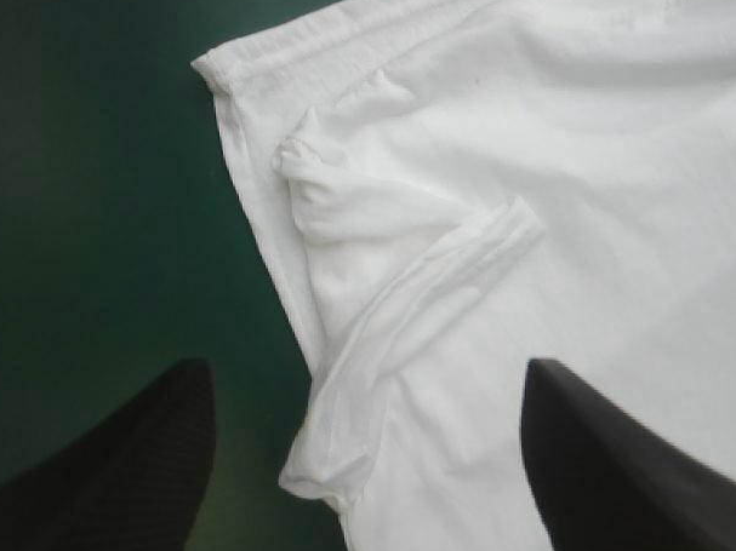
- Along the camera's depth axis, how much farther is the spot at (617, 275) than the spot at (595, 520)? Tell me briefly.
- That's about 8.4 inches.
- What is the true 3D distance from the spot at (514, 304) to the spot at (50, 78)? Tell me briefly.
- Roughly 10.7 inches in a straight line.
- How far from the camera would you say the spot at (514, 304) is? Tell me briefly.
- Maybe 11.9 inches.
- Range to the spot at (50, 78)? Tell me briefly.
- That's 12.5 inches.
- Kindly provide the distance between the spot at (564, 305) and the spot at (595, 520). Tell me briefly.
- I'd say 8.8 inches.
- Work out how far the spot at (617, 275) is from the spot at (264, 438). Tell me briefly.
- About 7.7 inches, straight-line.
- What depth does the camera see the spot at (264, 438) at? Tell me briefly.
- Estimated at 12.1 inches.
- How far away from the viewer does the spot at (564, 305) sit? Tell me briefly.
- Around 11.9 inches.
